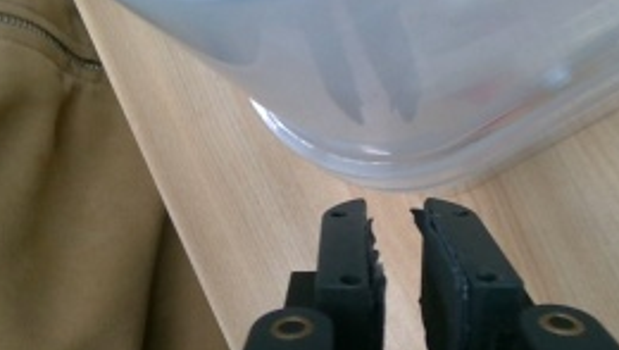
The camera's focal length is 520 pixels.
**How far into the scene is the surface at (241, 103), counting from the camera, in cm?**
Approx. 24.7 centimetres

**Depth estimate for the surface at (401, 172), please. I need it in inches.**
Approx. 8.4 inches

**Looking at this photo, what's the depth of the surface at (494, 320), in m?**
Approx. 0.074 metres

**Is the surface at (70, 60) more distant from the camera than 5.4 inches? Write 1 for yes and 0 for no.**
1

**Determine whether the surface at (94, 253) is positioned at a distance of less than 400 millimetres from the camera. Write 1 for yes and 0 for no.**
1

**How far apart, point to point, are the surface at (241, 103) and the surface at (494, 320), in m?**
Approx. 0.191 metres

